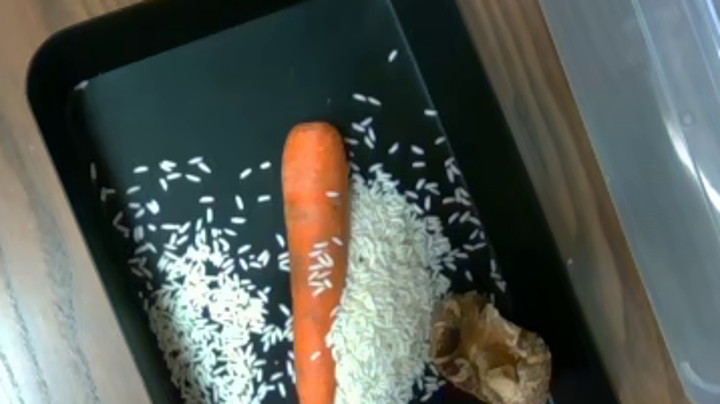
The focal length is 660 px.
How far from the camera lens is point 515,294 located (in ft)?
1.089

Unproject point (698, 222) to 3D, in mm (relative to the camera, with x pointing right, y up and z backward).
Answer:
(143, -9, -305)

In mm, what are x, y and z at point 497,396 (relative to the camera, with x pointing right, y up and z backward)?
(62, -89, -308)

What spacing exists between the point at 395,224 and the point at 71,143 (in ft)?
0.509

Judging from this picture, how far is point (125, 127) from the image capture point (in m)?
0.289

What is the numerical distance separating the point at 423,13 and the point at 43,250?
0.681 ft

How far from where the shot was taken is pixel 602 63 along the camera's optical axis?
1.065ft

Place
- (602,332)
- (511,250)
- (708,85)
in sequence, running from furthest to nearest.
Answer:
(602,332) → (511,250) → (708,85)

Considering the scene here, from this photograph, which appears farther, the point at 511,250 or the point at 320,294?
the point at 511,250

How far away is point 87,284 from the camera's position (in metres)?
0.282

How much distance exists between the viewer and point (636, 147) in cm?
32.6

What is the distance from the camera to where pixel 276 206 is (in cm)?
30.6

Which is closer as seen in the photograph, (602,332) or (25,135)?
(25,135)

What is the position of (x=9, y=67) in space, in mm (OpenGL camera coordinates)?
(-160, 62, -280)

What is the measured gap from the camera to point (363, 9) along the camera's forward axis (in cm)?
32.7

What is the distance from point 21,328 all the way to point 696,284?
0.306 meters

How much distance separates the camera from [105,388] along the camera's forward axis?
0.279 meters

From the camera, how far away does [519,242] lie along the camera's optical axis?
321 millimetres

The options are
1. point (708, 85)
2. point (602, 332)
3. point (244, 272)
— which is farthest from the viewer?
point (602, 332)

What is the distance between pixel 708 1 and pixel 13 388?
319 mm

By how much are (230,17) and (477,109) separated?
122 millimetres

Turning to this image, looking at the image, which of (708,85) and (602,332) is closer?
(708,85)

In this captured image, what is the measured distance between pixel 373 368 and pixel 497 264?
3.26 inches
